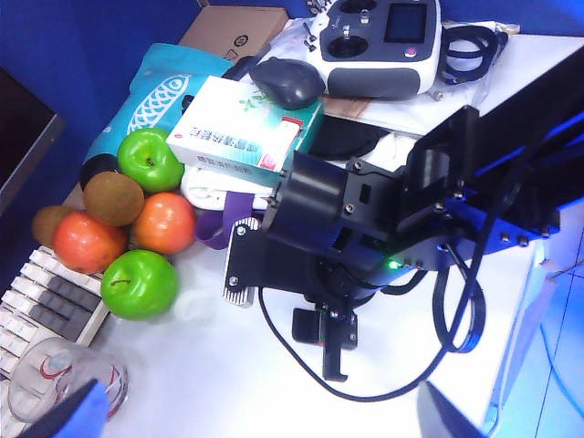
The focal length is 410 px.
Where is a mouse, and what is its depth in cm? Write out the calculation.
Position in the image: (286, 82)
Opposite edges: (271, 99), (303, 62)
Size in the image = √((303 - 271)² + (99 - 62)²) = 49 px
Actual size ≈ 5.5 cm
Distance from the camera = focal length · actual size / size in the image = 410 · 5.5 / 49 = 46.0 cm
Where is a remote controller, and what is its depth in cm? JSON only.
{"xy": [378, 41], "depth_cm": 47.0}
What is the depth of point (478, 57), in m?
0.499
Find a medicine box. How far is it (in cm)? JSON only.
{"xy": [245, 137], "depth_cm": 44.7}
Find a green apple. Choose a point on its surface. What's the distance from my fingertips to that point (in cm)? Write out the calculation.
Where the fingertips would meet: at (259, 386), depth ≈ 9.5 cm
Green apple: at (139, 285), depth ≈ 45.5 cm
Ahead = object depth - fingertip depth = 45.5 - 9.5 = 36.0 cm
Right of the fingertips ≈ -16.6 cm
Down from the fingertips ≈ 3.3 cm
Distance = √(ahead² + right² + down²) = √(36.0² + (-16.6)² + 3.3²) = 39.8 cm
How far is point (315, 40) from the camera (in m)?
0.493
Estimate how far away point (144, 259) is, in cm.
46.8
